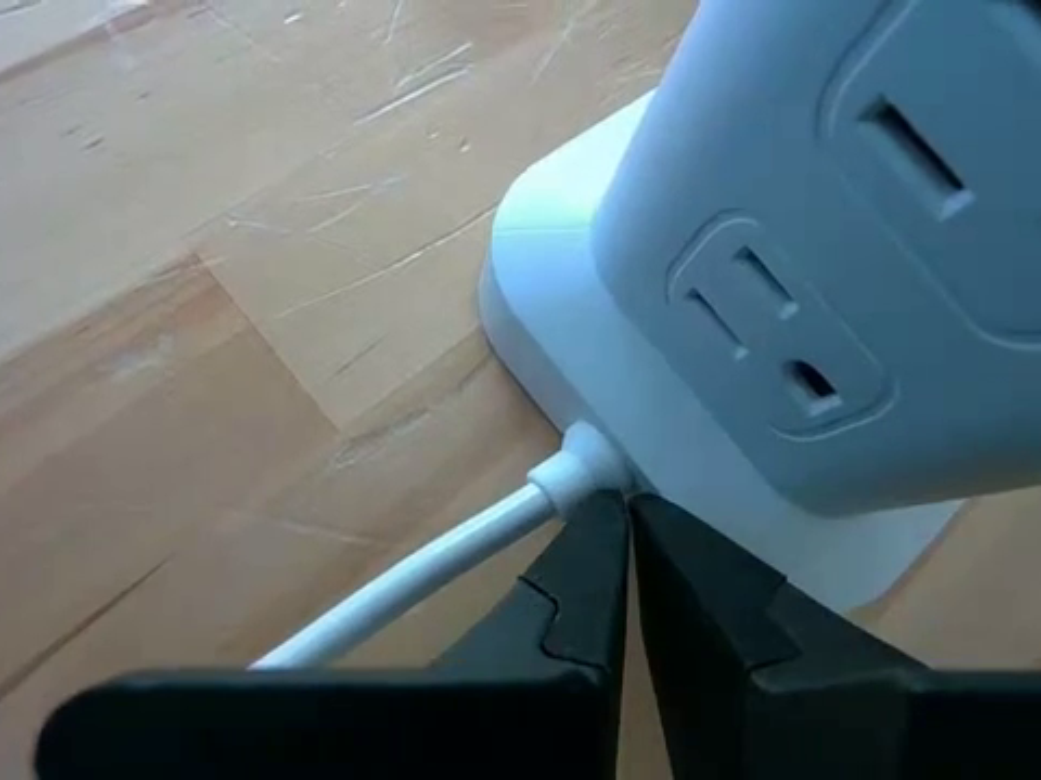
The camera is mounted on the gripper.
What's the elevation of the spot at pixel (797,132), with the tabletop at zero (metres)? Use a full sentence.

Relative to the tabletop, the height of the spot at pixel (797,132) is 0.065m.

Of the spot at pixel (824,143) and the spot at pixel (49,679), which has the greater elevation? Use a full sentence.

Of the spot at pixel (824,143) and the spot at pixel (49,679), the spot at pixel (824,143) is higher.

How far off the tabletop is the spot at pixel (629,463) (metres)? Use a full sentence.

Relative to the tabletop, the height of the spot at pixel (629,463) is 0.016m.

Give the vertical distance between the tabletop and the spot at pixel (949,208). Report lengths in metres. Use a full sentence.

Relative to the tabletop, the height of the spot at pixel (949,208) is 0.072m.

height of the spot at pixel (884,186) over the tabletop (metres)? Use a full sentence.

The spot at pixel (884,186) is 0.069m above the tabletop.

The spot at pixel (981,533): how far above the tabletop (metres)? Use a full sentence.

Relative to the tabletop, the height of the spot at pixel (981,533) is 0.000m.

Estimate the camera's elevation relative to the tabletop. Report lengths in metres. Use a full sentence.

The camera is 0.120m above the tabletop.

